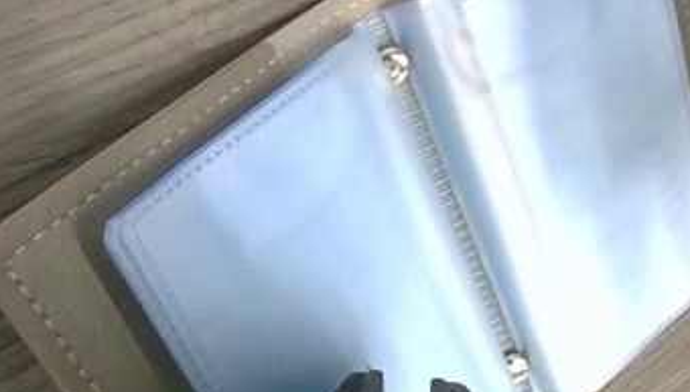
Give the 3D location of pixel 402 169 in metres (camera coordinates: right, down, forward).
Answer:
(0.011, -0.005, 0.160)

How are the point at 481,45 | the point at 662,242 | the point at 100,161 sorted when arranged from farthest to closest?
the point at 662,242 > the point at 481,45 > the point at 100,161

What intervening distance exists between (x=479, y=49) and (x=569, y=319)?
0.201ft

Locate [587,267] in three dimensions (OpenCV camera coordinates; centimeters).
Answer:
(5.2, 1.5, 18.3)

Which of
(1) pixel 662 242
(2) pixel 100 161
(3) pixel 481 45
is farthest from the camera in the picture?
(1) pixel 662 242

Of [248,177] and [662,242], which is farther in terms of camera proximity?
[662,242]

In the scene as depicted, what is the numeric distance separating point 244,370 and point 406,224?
40 mm

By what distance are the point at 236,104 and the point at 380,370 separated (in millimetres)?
54

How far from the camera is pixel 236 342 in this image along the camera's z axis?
0.145 meters

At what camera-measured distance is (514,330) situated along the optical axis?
0.595ft

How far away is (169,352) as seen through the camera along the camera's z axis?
0.475ft

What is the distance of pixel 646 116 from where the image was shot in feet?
0.611

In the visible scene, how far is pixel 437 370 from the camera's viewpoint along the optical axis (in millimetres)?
170

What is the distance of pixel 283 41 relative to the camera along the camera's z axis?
151 millimetres

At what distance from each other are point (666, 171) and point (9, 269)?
0.136 meters

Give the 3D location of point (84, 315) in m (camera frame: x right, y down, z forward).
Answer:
(-0.041, 0.019, 0.143)

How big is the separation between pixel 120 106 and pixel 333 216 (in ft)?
0.127

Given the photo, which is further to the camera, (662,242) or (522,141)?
(662,242)

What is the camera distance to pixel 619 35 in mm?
179

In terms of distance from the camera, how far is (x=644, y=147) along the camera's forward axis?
18.7 cm

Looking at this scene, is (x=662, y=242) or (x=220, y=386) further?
(x=662, y=242)

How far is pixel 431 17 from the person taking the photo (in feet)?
0.515

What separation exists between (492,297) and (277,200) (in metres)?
0.055
